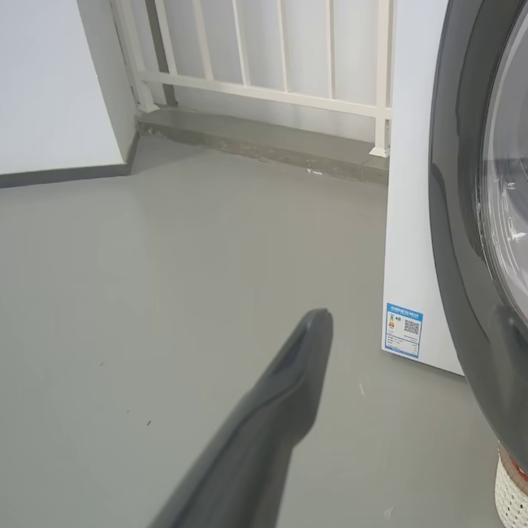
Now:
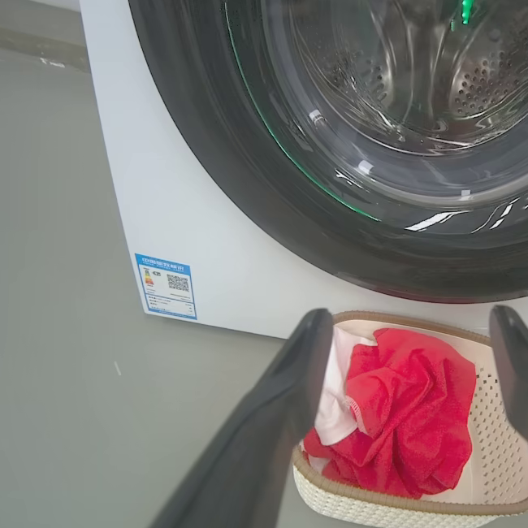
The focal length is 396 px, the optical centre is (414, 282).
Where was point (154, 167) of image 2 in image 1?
[414, 241]
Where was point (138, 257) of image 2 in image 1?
[389, 305]
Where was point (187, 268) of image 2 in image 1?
[420, 316]
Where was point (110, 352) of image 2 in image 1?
[356, 376]
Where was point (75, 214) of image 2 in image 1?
[331, 276]
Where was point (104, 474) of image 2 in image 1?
[354, 464]
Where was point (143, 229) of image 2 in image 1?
[396, 285]
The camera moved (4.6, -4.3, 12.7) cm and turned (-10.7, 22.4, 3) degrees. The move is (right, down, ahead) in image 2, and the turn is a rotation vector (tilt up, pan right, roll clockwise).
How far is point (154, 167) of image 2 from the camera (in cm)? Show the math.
Match in image 1: (414, 241)
Lens distortion: too large to triangulate
Estimated depth ≈ 42.0 cm
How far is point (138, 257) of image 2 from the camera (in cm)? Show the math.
Match in image 1: (389, 305)
Lens distortion: too large to triangulate
Estimated depth ≈ 50.5 cm
